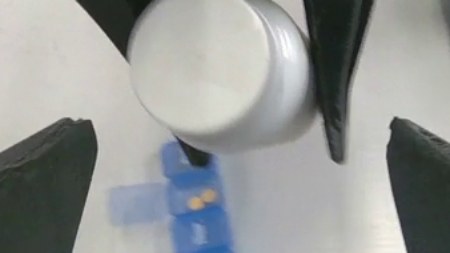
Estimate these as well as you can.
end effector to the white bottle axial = 0.8 centimeters
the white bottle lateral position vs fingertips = Left 0.5 centimeters
